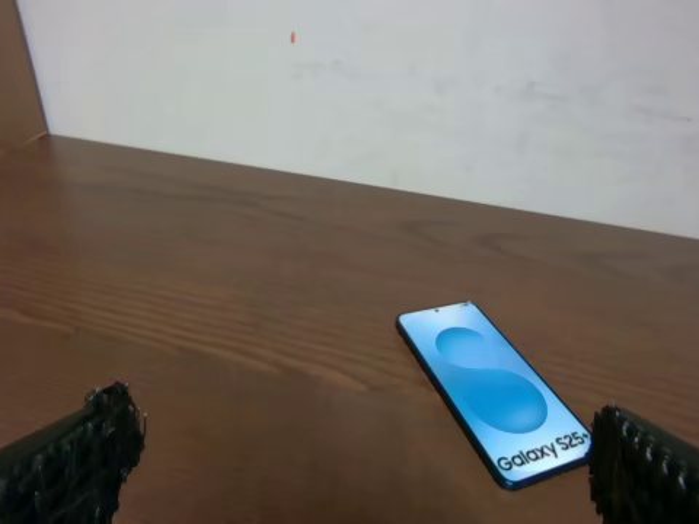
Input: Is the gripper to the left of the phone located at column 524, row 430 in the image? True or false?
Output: true
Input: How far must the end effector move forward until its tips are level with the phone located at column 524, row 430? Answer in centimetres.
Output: about 15.0 cm
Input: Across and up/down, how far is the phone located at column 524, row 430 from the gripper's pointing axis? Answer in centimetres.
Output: right by 10.2 cm, down by 15.3 cm
